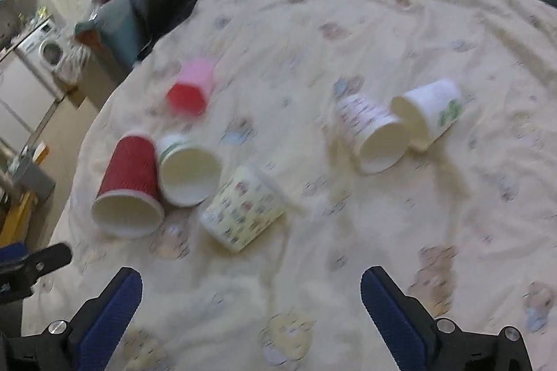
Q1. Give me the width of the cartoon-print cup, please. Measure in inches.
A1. Somewhere near 2.9 in.

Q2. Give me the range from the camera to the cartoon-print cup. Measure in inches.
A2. I'd say 9.6 in.

